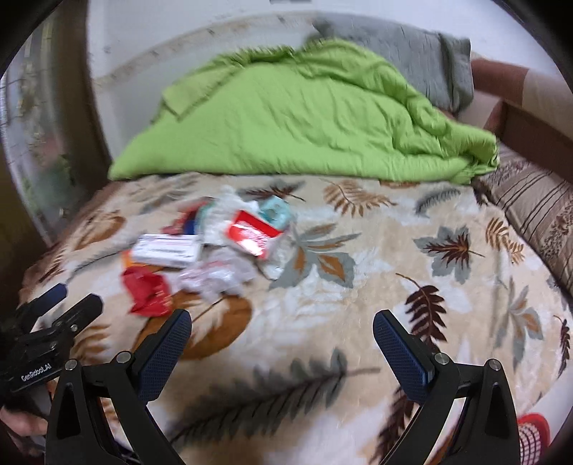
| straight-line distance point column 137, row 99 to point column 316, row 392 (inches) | 52 |
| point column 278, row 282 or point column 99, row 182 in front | point column 278, row 282 |
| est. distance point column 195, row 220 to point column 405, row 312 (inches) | 12 |
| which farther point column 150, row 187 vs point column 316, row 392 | point column 150, row 187 |
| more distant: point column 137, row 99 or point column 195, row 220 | point column 137, row 99 |
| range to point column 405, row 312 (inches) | 9 |
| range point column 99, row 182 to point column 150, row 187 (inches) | 27 |
